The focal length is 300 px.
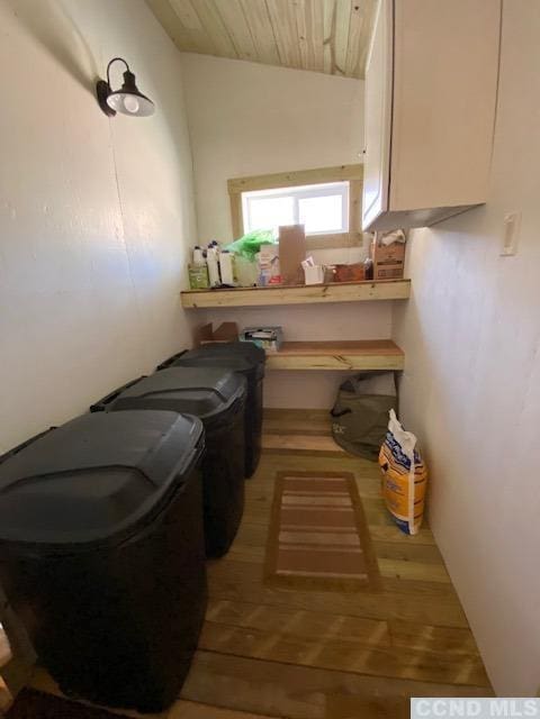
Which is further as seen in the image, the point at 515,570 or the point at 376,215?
the point at 376,215

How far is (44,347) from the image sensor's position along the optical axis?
1.08 m

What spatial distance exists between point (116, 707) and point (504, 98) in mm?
2082

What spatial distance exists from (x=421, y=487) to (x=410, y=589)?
1.33 ft

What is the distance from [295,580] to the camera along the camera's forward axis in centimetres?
123

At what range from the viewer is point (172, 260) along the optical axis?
2031 millimetres

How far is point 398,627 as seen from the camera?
1049 millimetres

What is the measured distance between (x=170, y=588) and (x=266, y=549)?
27.2 inches

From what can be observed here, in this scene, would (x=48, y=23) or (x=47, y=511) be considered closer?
(x=47, y=511)

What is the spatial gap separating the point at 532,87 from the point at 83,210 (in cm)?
155

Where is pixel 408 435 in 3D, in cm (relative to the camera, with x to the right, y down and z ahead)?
(65, 36, 139)

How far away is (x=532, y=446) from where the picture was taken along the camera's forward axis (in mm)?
746

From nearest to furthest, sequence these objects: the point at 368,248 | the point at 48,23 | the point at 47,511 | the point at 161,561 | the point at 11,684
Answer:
the point at 47,511 < the point at 161,561 < the point at 11,684 < the point at 48,23 < the point at 368,248

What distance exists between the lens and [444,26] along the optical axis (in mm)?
867

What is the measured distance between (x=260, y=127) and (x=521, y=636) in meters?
2.95

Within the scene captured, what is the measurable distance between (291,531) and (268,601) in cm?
34

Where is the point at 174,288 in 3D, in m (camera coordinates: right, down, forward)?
(-0.66, -0.50, 2.06)

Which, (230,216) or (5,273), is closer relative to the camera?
(5,273)

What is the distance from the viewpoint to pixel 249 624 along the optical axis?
1.08 m

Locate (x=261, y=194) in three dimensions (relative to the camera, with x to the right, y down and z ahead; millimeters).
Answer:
(-68, -1330, 2385)

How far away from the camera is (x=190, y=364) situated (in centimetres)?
170

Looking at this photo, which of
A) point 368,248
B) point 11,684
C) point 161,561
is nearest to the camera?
point 161,561

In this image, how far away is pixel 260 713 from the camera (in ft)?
2.80
